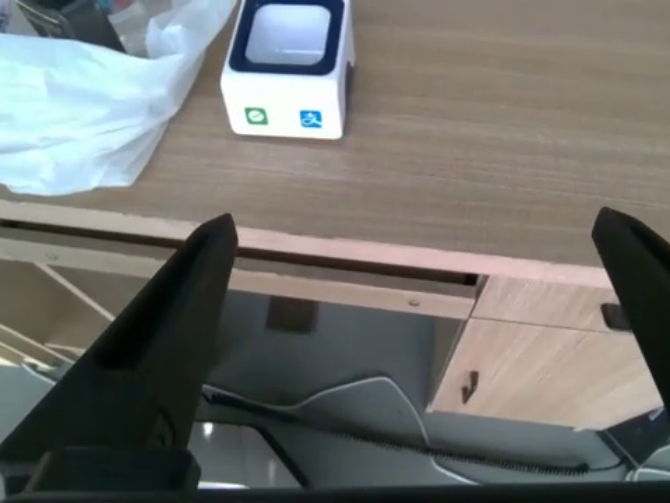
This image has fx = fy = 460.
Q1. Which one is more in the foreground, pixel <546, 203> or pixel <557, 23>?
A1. pixel <546, 203>

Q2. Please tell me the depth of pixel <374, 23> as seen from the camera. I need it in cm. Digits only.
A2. 47.6

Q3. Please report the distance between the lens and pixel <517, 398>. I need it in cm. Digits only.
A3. 79.8

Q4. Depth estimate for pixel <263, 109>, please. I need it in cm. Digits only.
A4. 38.1

